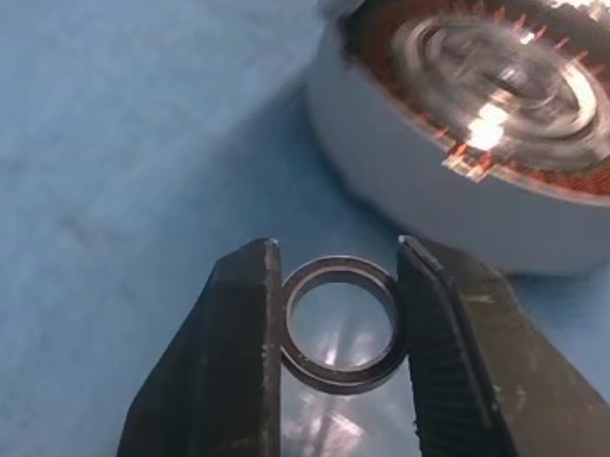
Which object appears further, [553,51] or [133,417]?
[553,51]

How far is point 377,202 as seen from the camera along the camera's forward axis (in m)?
0.147

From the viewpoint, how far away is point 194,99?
16.6 cm

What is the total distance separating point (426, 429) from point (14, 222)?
0.089 metres

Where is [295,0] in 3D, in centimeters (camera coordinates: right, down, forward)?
(-0.3, -7.2, 21.0)

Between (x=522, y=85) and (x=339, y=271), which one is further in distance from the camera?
(x=522, y=85)

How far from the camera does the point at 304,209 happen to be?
0.151 metres

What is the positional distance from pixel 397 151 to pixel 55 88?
0.275 feet

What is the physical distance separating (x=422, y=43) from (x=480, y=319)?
10.0cm

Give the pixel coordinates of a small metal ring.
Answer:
[346, 385]

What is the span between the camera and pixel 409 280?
0.311ft

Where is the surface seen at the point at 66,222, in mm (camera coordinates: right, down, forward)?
(-48, -1, 132)

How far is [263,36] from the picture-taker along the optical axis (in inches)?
7.58

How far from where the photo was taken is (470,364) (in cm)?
7.1

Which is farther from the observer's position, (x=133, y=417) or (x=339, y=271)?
(x=339, y=271)

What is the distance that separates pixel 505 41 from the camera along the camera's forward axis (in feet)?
0.574

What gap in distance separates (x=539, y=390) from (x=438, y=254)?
2.6cm

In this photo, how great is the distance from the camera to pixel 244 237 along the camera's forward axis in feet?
0.459
